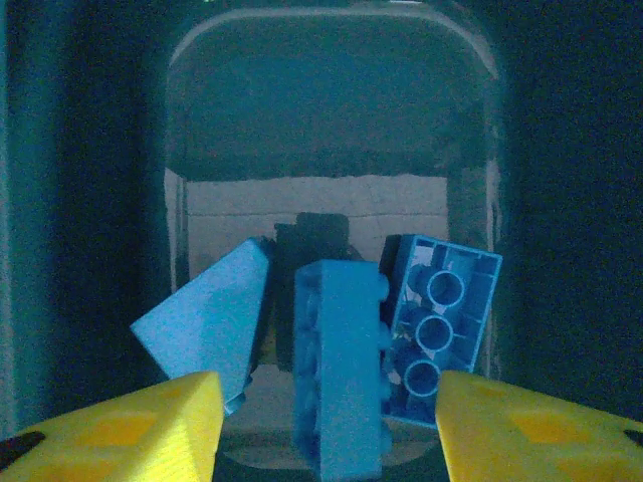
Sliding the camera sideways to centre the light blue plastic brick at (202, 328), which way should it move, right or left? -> Left
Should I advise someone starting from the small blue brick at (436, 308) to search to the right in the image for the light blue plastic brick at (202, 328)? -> No
